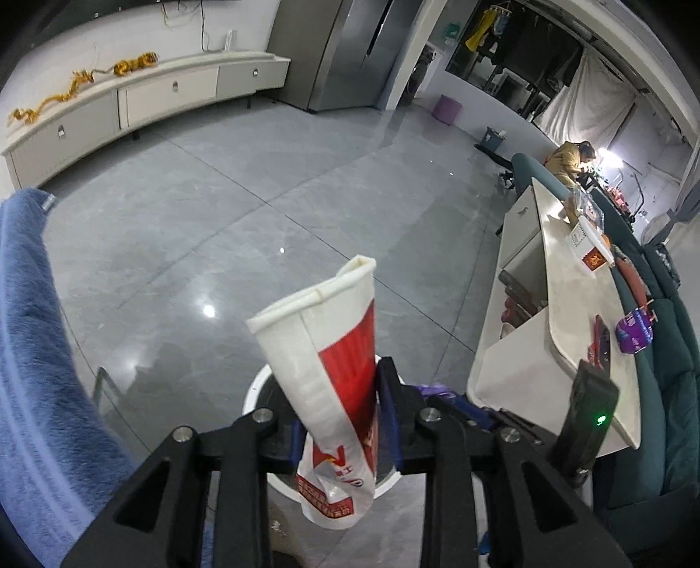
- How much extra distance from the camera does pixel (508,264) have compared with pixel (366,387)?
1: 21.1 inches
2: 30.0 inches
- 2: 30.0 inches
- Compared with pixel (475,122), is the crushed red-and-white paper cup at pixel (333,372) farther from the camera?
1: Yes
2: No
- 2: No
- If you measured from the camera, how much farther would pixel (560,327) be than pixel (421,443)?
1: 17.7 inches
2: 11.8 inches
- 2: 11.8 inches
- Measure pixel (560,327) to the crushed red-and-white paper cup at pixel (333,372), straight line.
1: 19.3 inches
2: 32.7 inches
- 1: 19.3 inches
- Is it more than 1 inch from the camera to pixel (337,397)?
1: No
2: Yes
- 2: Yes
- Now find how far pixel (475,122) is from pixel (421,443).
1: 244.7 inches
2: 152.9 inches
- 2: 152.9 inches
